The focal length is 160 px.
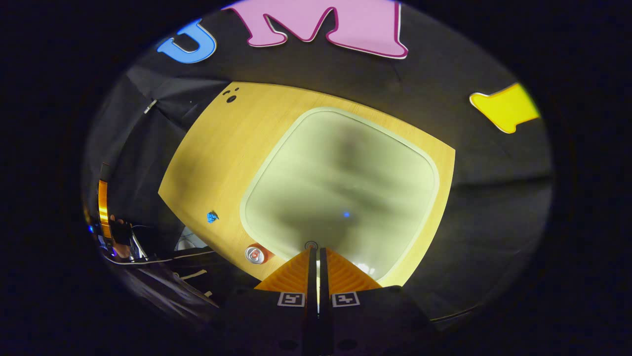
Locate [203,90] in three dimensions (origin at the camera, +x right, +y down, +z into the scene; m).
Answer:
(-0.635, -0.597, 0.570)

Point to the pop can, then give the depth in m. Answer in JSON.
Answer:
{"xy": [255, 254], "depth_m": 0.315}

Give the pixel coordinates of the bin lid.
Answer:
[340,188]

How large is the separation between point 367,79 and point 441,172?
416 millimetres

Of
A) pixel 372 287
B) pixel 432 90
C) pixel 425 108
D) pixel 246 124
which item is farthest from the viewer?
pixel 246 124

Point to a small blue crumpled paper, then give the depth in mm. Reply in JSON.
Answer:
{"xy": [212, 217], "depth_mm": 443}

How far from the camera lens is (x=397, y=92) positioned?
287mm

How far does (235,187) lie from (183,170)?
0.327 m

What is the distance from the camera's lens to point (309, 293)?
75mm

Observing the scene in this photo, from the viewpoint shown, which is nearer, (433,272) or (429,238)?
(429,238)

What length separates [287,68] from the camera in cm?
35.0

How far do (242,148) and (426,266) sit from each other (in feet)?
3.055

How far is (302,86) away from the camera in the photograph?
1.594 feet

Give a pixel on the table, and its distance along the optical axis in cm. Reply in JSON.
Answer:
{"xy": [217, 147], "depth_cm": 52.4}

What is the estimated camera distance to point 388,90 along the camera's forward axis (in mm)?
297

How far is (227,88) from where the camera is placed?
59.7 centimetres

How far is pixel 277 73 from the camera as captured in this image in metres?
0.404

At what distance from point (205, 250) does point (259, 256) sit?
0.280 m

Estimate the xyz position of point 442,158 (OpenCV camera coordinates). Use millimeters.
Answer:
(452, -104, 435)

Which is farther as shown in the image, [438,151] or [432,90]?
[438,151]

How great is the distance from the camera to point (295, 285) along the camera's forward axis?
0.084m
